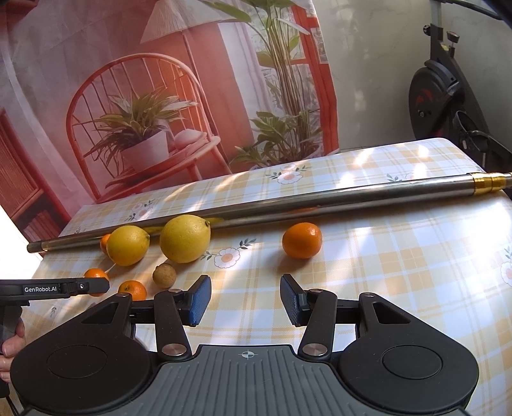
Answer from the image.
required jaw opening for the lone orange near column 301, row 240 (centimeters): 4
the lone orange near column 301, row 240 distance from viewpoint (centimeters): 22
